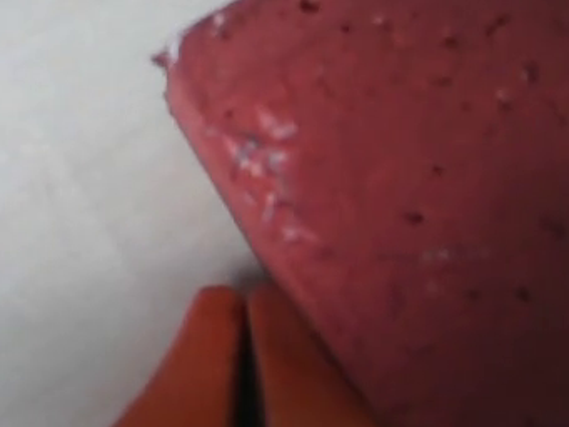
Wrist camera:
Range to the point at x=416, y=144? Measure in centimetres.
9.1
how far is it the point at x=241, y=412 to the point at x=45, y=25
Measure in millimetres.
68
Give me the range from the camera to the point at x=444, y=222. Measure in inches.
3.6
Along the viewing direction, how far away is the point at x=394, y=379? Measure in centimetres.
9.4
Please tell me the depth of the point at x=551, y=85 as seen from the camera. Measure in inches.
3.6
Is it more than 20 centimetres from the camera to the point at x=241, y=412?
No
